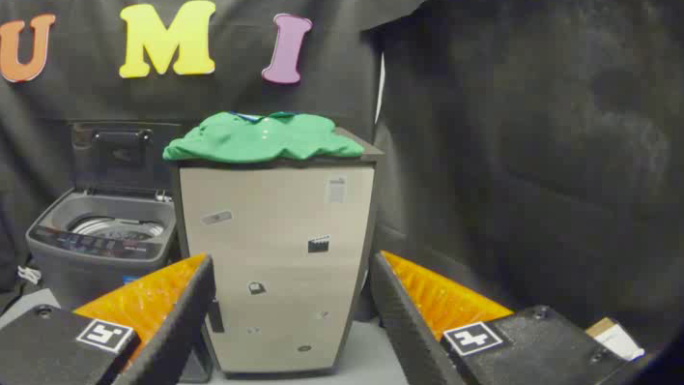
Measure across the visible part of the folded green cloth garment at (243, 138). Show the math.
True span ≈ 34.2 cm
Endpoints: (176, 138), (352, 138)
Apparent span = 352 - 176 = 176 px
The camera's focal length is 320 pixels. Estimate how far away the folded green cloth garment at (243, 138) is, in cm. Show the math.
Depth = focal length · true span / apparent span = 320 · 34.2 / 176 = 62.2 cm
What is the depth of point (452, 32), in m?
0.712
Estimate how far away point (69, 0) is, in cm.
86.5
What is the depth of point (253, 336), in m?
0.697
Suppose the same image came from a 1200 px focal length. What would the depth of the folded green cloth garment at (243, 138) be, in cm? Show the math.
Depth = focal length · true span / apparent span = 1200 · 34.2 / 176 = 233.2 cm
